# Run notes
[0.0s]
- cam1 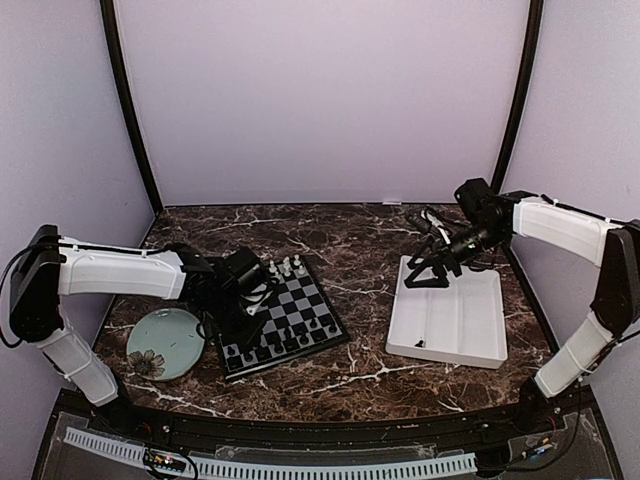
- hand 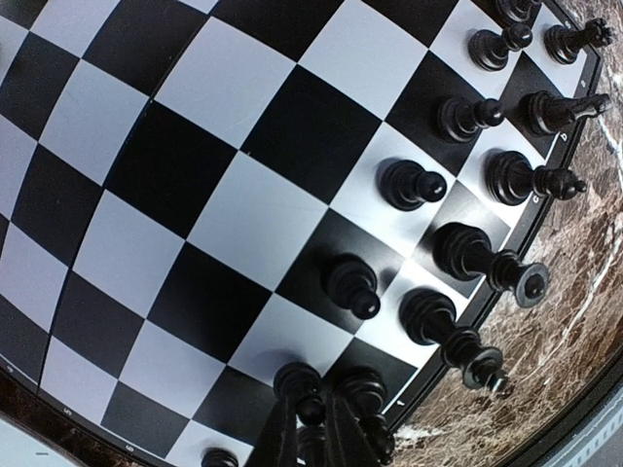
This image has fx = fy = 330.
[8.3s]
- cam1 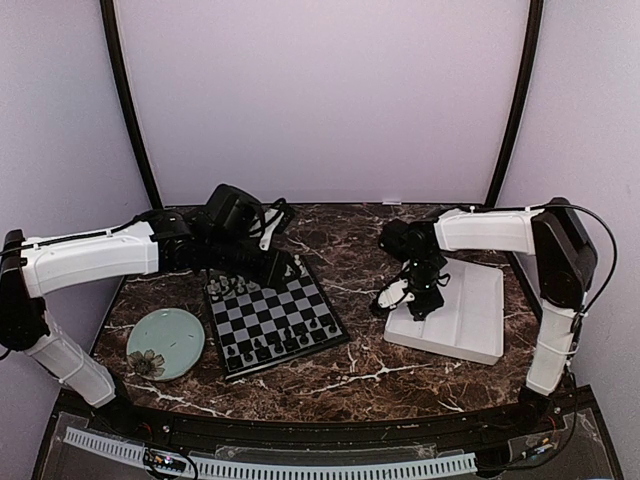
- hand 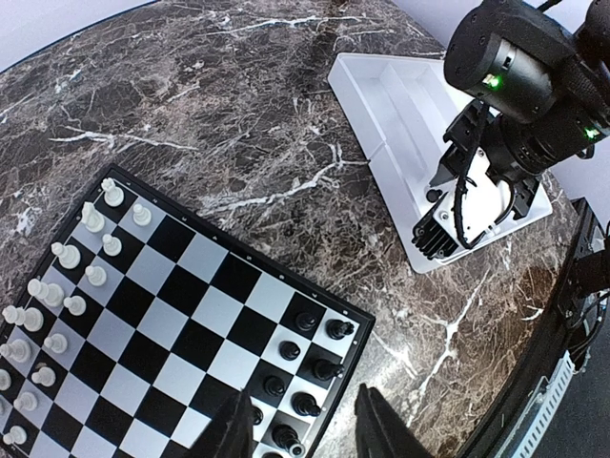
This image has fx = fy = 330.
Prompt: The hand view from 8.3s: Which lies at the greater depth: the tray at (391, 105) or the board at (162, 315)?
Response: The tray.

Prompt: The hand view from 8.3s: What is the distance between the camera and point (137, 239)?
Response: About 0.251 m.

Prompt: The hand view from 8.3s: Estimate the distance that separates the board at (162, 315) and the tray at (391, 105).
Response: About 0.364 m.

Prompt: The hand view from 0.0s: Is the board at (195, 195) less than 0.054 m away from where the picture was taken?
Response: No.

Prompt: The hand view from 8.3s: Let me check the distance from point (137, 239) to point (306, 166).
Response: About 0.182 m.

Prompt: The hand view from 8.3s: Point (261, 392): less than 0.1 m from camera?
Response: No.

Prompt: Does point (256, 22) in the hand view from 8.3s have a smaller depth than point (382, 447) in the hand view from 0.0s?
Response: No.

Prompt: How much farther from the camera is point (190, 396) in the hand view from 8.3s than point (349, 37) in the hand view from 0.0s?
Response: 0.130 m.

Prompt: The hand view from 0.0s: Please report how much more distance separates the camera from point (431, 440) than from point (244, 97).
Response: About 0.053 m.

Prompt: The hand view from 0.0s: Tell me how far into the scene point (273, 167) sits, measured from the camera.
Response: About 0.096 m.

